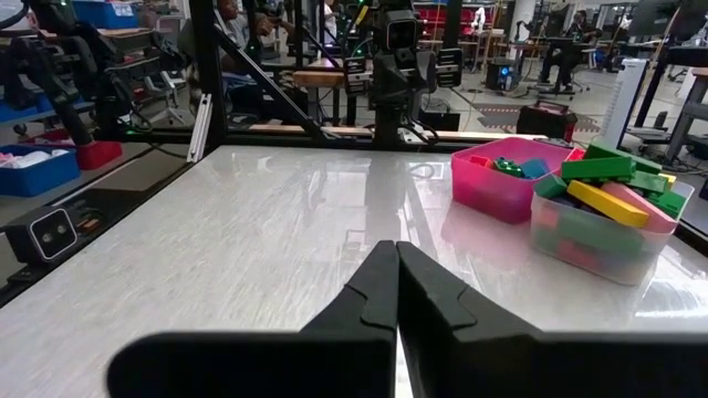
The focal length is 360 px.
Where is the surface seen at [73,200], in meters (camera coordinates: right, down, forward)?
(-0.399, 0.001, 0.510)

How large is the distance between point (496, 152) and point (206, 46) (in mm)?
571

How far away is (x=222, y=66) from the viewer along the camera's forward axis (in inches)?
28.55

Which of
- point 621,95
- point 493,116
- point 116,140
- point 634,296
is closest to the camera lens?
point 634,296

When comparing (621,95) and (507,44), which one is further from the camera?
(507,44)

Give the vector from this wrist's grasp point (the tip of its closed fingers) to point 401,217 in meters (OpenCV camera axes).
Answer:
(0.054, 0.005, 0.377)

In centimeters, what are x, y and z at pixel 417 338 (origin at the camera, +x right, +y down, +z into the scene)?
(1.4, 2.9, 7.6)

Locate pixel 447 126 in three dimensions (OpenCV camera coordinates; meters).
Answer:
(0.679, -0.527, 2.593)

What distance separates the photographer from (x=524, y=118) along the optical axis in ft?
11.20

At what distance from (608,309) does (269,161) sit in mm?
555

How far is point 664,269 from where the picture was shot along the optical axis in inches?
15.32

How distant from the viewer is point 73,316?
30.6 cm

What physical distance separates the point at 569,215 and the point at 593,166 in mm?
60

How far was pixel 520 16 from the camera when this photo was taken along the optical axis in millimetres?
4539

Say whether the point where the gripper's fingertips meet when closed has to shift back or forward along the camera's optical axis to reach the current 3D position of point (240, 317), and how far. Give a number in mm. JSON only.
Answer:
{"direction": "forward", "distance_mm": 201}

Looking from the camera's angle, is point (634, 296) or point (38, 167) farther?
point (38, 167)

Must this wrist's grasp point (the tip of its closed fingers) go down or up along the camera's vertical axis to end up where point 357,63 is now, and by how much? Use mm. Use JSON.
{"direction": "up", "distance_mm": 227}

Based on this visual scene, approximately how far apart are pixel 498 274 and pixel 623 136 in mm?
3615

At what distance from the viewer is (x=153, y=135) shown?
76.5cm

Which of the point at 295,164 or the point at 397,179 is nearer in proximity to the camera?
the point at 397,179

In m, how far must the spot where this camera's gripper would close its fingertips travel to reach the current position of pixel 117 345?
0.28

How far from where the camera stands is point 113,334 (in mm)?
290

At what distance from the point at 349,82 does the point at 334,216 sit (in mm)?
215

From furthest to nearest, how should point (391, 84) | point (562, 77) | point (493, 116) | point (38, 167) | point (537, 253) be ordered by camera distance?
1. point (562, 77)
2. point (493, 116)
3. point (38, 167)
4. point (391, 84)
5. point (537, 253)

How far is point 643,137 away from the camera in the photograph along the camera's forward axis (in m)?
3.33

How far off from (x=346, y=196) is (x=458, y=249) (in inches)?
7.59

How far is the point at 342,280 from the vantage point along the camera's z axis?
36.1cm
